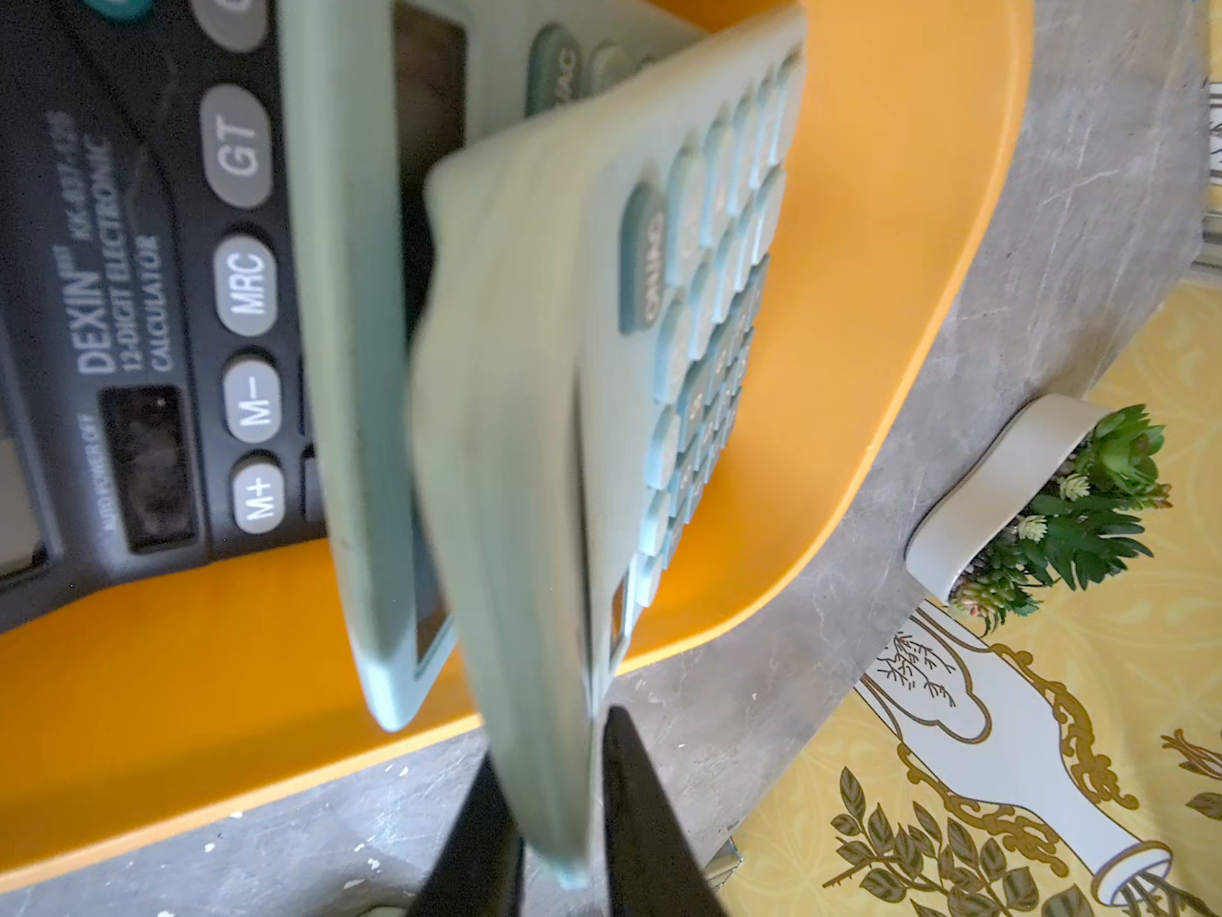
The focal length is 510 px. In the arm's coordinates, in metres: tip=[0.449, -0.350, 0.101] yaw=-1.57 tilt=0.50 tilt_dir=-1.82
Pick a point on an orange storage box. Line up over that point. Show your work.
Orange storage box: pixel (916, 238)
Where the gripper would land: (451, 519)
Gap right in the picture: about 0.126 m
Gap up in the picture: about 0.062 m
Picture right, in the arm's axes = (cos(yaw), sin(yaw)) = (cos(-1.57), sin(-1.57)) = (0.001, -1.000)
Picture up, in the arm's axes = (-sin(yaw), cos(yaw)) = (1.000, 0.001)
Move = gap right * picture right + gap up * picture up = 0.126 * (0.001, -1.000) + 0.062 * (1.000, 0.001) = (0.062, -0.126) m
Goal = tip + move = (0.449, -0.350) + (0.062, -0.126) = (0.511, -0.476) m
Distance to move = sqrt(0.062^2 + (-0.126)^2) = 0.140 m
Lined up to begin with (within 0.02 m)? 0.140 >= 0.02, so no
